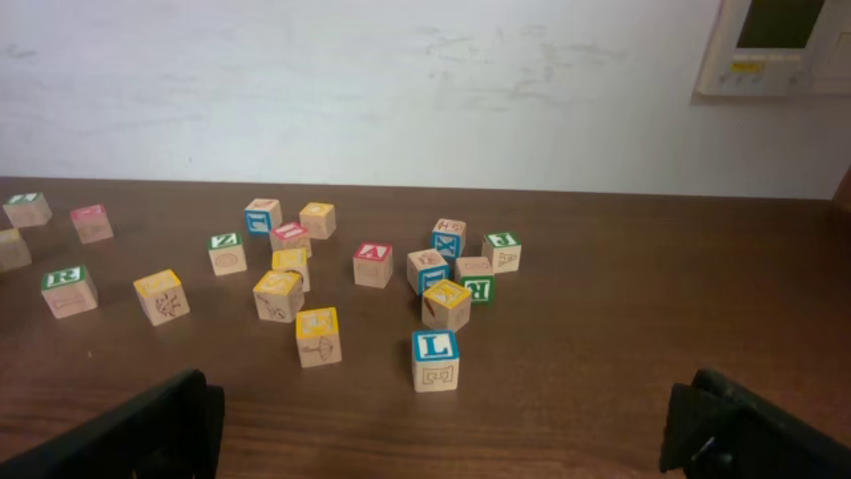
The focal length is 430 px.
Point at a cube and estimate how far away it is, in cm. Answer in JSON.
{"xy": [69, 292], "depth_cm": 37.1}
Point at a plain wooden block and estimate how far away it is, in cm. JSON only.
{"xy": [161, 293], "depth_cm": 36.4}
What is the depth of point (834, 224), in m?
0.577
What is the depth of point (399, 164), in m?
0.635
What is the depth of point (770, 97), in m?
0.578
